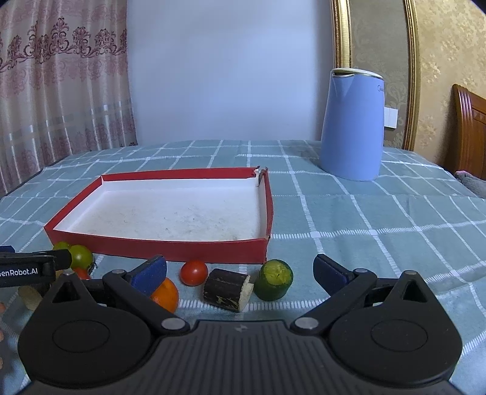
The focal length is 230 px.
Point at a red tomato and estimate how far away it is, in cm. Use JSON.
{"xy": [193, 275], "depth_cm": 20.5}
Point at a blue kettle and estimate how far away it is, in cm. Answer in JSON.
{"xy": [353, 128], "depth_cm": 38.9}
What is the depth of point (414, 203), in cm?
33.0
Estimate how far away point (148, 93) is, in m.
1.184
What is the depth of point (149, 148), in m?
0.662
